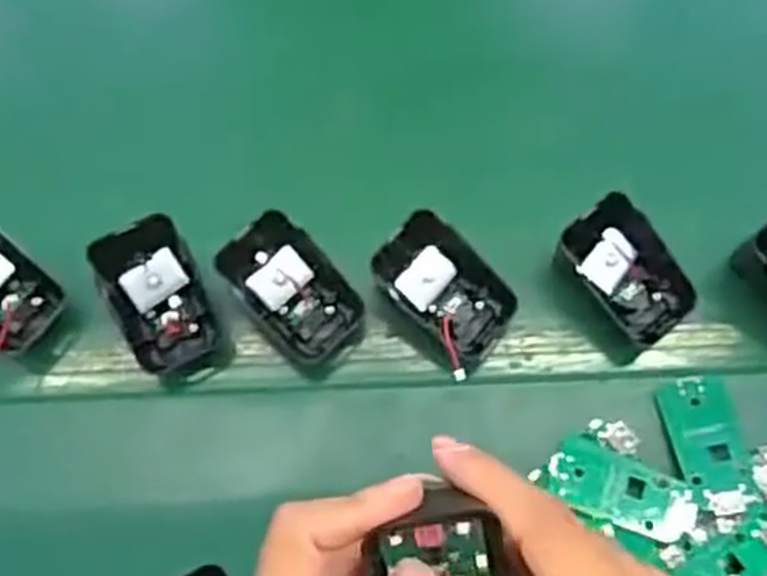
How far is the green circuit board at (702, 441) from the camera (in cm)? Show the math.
Edges: (685, 378), (721, 491)
Physical span: about 5.4 cm
Apparent span = sqrt((721 - 685)^2 + (491 - 378)^2) = 119 px
Focal length: about 920 px
Depth = focal length * physical span / apparent span = 920 * 5.4 / 119 = 41.7 cm
